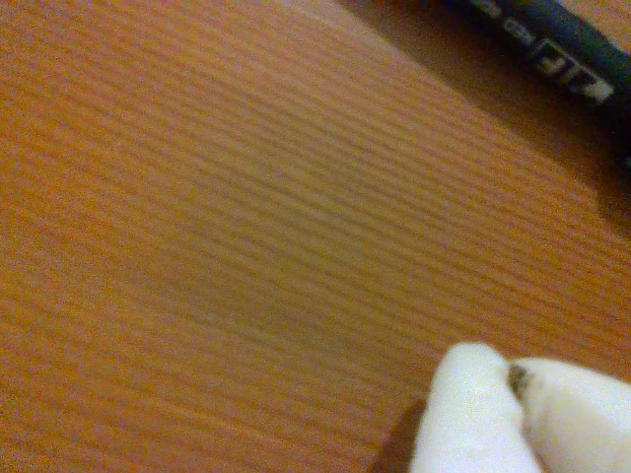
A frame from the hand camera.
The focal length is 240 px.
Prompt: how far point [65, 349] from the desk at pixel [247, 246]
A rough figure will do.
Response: About 6 cm, straight-line.

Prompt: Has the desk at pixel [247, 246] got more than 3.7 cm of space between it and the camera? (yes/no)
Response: Yes

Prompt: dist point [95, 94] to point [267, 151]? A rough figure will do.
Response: 6 cm or so.

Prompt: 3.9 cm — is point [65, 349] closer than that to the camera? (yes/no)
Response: No

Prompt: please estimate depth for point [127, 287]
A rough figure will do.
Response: 7 cm from the camera.

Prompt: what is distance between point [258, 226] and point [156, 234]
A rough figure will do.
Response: Close to 3 cm.

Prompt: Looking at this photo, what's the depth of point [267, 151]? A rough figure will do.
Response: It's 8 cm away.

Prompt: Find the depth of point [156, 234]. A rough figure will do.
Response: Roughly 7 cm.

